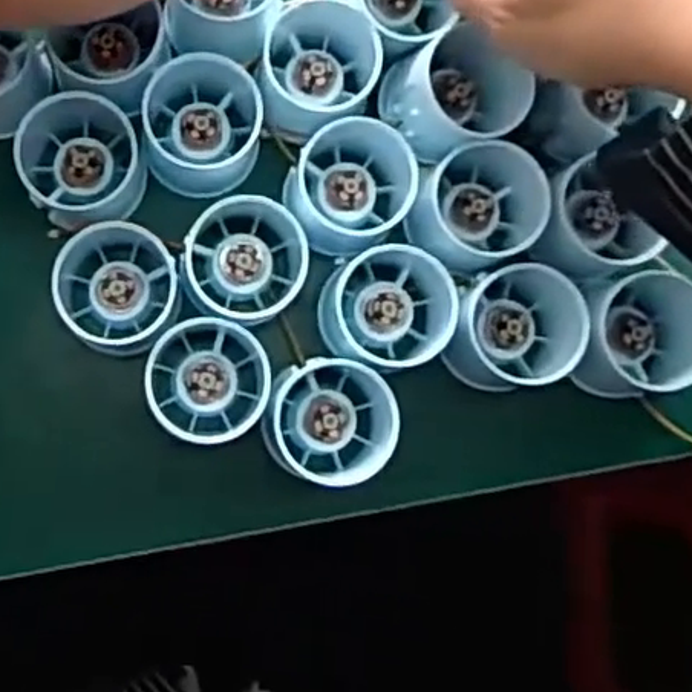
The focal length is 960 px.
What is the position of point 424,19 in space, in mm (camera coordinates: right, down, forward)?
(37, -159, 459)

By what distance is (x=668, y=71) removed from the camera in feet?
1.001

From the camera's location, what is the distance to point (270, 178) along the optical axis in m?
0.454

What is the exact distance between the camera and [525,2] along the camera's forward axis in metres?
0.337

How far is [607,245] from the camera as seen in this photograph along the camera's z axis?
1.516ft

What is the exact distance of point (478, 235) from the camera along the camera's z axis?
1.473ft

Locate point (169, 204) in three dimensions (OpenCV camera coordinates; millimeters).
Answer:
(-85, -69, 449)

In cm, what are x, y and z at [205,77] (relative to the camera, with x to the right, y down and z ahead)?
(-6.5, -12.5, 43.2)

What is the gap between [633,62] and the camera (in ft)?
1.024

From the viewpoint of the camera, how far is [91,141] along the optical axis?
418 mm

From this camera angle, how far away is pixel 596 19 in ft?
1.040

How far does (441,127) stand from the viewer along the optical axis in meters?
0.422
